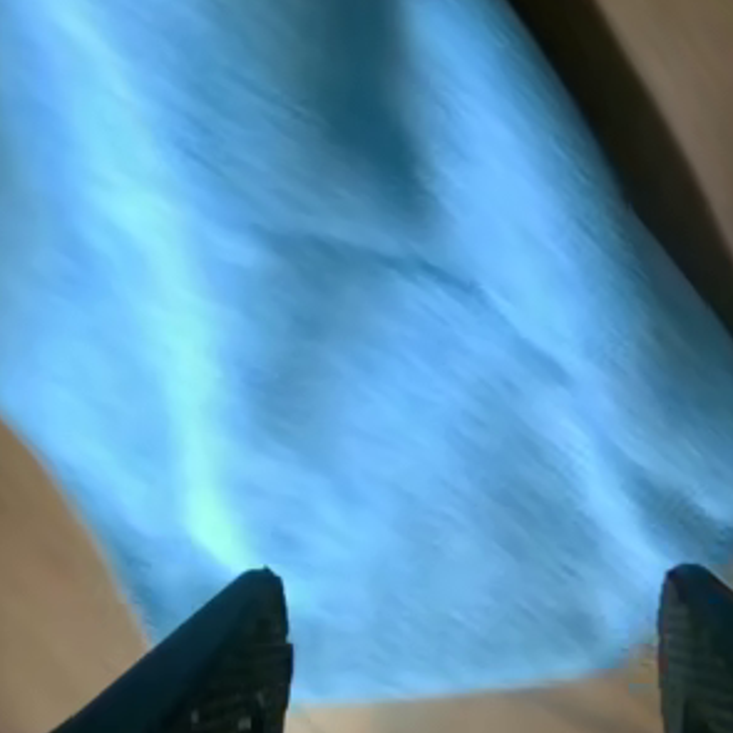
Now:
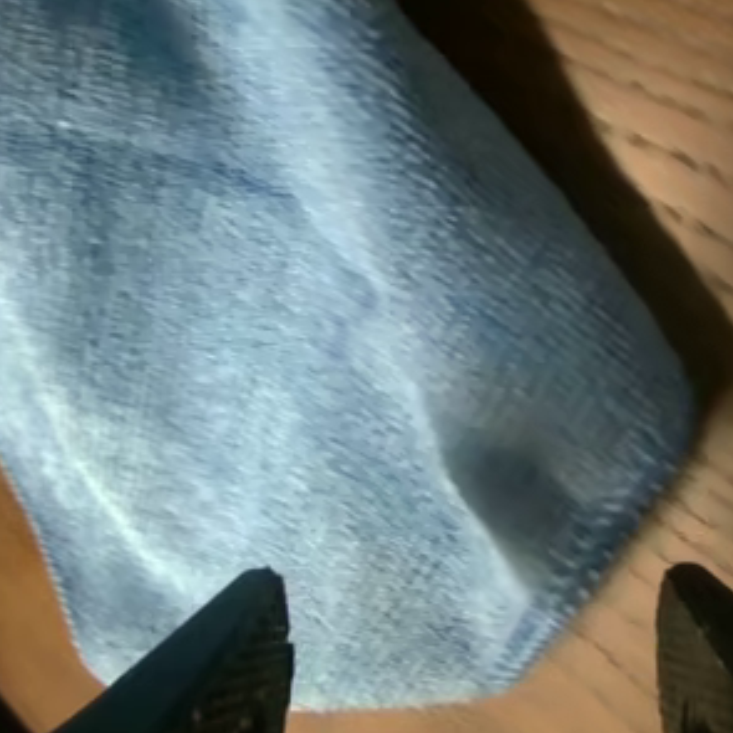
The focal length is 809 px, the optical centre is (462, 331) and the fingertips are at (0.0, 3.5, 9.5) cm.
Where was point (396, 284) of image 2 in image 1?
[601, 369]
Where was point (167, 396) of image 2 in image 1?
[316, 431]
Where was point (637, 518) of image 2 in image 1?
out of view
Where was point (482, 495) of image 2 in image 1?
[641, 518]
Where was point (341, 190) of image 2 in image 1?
[559, 297]
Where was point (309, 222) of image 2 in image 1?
[497, 311]
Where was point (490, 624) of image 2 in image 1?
[621, 619]
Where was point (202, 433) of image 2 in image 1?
[348, 469]
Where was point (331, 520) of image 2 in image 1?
[482, 538]
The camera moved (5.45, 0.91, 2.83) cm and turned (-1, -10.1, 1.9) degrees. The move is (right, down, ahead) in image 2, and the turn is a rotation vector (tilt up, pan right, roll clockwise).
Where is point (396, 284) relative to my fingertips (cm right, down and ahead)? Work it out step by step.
In image 1: (601, 369)
Lens distortion: small
With the camera's turn undone = (601, 369) rotated by (1, 10.1, -1.9) degrees = (755, 349)
Shift in x = 755 − 396 = 359 px
Pixels from centre = 755 − 462 = 293 px
Depth = (focal length × move right − pixels from centre × move ahead) ÷ shift = (809 × 5.45 − 293 × 2.83) ÷ 359 = (4409.05 − 829.19) ÷ 359 = 3579.86 ÷ 359 = 10.0 cm
Right of the camera = (x − centre x) × depth ÷ focal length = (396 − 462) × 10.0 ÷ 809 = -0.8 cm
Down from the camera = (y − centre y) × depth ÷ focal length = (284 − 331) × 10.0 ÷ 809 = -0.6 cm
From the fingertips = (right, down, depth) − fingertips = (-0.8, -0.6, 10.0) − (0.0, 3.5, 9.5) = (-0.8, -4.1, 0.5) cm
Between the fingers? no
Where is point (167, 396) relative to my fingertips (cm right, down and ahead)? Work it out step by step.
In image 1: (316, 431)
Lens distortion: small
With the camera's turn undone = (316, 431) rotated by (1, 10.1, -1.9) degrees = (463, 418)
Shift in x = 463 − 167 = 296 px
Pixels from centre = 463 − 462 = 1 px
Depth = (focal length × move right − pixels from centre × move ahead) ÷ shift = (809 × 5.45 − 1 × 2.83) ÷ 296 = (4409.05 − 2.83) ÷ 296 = 4406.22 ÷ 296 = 14.9 cm
Right of the camera = (x − centre x) × depth ÷ focal length = (167 − 462) × 14.9 ÷ 809 = -5.4 cm
Down from the camera = (y − centre y) × depth ÷ focal length = (396 − 331) × 14.9 ÷ 809 = 1.2 cm
From the fingertips = (right, down, depth) − fingertips = (-5.4, 1.2, 14.9) − (0.0, 3.5, 9.5) = (-5.4, -2.3, 5.4) cm
Between the fingers? no
